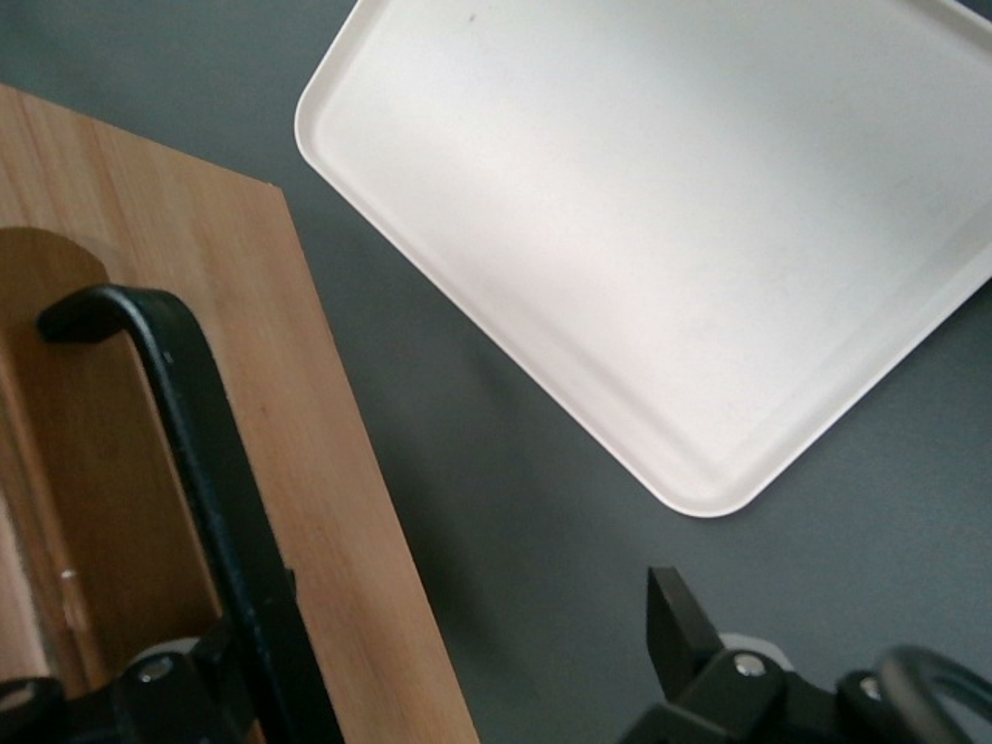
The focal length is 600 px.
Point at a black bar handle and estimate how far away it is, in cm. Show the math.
Pixel: (284, 678)
Endpoints: (96, 286), (334, 714)
Size in pixels = sqrt((334 - 96)^2 + (714 - 286)^2) = 490 px
Actual size ≈ 9.9 cm
Distance = focal length * actual size / size in pixels = 600 * 9.9 / 490 = 12.1 cm
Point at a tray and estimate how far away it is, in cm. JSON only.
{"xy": [707, 213], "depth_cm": 33.0}
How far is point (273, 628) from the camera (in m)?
0.113
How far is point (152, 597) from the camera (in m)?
0.133
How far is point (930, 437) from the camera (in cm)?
30.1
